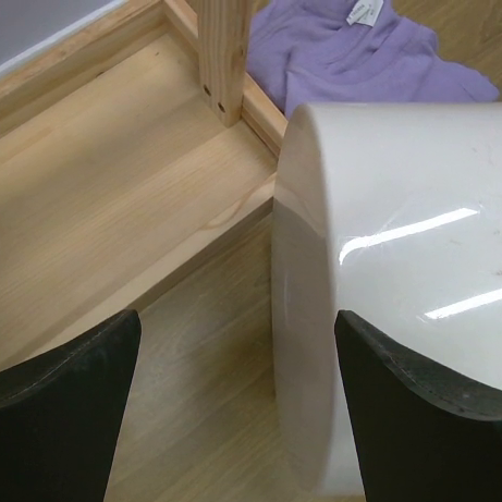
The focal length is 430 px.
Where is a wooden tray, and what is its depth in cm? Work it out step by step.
Position in the image: (69, 193)
Endpoints: (2, 80), (140, 306)
Apparent size = sqrt((140 - 2)**2 + (306 - 80)**2) = 265 px
Actual size ~ 24.0 cm
Distance from the camera = focal length * actual size / apparent size = 430 * 24.0 / 265 = 38.9 cm
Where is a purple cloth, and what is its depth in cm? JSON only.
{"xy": [308, 57], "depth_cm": 42.8}
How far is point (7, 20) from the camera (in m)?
0.401
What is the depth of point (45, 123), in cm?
42.1
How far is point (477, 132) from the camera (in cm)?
18.8
